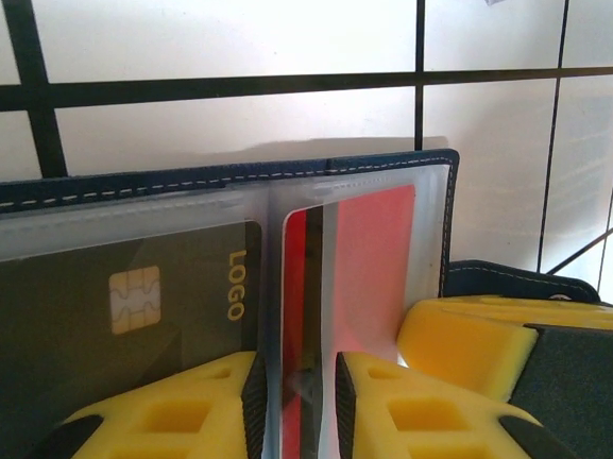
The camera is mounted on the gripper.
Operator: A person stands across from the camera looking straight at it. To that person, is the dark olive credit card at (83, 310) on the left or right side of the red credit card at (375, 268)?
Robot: Right.
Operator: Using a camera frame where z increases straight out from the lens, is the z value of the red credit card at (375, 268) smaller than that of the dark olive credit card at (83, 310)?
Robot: No.
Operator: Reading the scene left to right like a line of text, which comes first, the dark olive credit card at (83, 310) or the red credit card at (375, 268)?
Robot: The dark olive credit card.
